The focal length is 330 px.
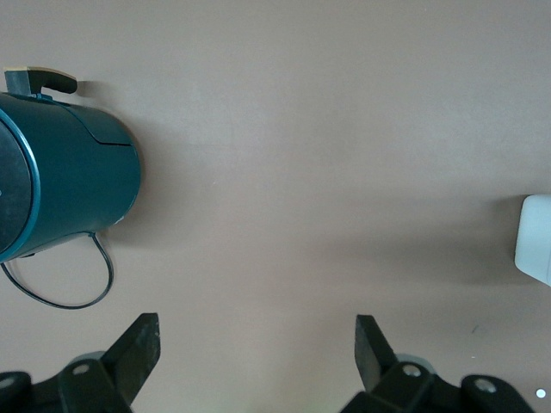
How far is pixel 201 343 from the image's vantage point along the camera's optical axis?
67.1 centimetres

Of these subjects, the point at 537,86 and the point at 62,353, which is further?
the point at 62,353

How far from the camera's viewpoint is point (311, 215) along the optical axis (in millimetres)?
620

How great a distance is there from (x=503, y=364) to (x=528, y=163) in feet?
1.274

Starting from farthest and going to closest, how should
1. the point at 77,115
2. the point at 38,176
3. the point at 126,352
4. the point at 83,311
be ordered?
1. the point at 83,311
2. the point at 77,115
3. the point at 38,176
4. the point at 126,352

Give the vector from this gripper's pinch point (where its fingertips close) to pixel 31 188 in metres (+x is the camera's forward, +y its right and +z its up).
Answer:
(0.216, -0.274, 0.087)

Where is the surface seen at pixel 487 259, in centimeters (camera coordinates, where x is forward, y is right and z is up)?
(61.5, 38.9, -9.1)

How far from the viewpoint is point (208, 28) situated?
57.9 cm

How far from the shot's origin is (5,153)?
1.225ft

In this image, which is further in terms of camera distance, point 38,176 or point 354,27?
point 354,27

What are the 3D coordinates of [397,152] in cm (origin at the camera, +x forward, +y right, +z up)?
(59.5, 21.3, 10.3)

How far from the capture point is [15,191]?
0.379 meters

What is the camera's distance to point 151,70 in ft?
1.948

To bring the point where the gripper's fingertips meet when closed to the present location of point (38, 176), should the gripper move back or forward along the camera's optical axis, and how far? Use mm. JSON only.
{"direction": "forward", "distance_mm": 217}

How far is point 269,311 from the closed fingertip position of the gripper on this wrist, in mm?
508

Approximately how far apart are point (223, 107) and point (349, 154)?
0.789 ft

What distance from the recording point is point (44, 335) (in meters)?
0.687

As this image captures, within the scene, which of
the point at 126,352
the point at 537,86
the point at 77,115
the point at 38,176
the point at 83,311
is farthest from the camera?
the point at 83,311

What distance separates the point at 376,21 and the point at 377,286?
471 millimetres

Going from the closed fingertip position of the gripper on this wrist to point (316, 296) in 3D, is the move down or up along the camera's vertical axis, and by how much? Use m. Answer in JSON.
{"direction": "down", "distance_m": 0.104}

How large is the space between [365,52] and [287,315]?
503mm

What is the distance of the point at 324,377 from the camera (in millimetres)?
670

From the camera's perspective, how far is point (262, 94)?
0.591m

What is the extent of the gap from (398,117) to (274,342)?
485mm

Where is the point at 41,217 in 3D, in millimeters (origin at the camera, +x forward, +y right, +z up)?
(394, -282, -8)

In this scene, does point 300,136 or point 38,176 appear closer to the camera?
point 38,176

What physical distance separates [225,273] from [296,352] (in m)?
0.214
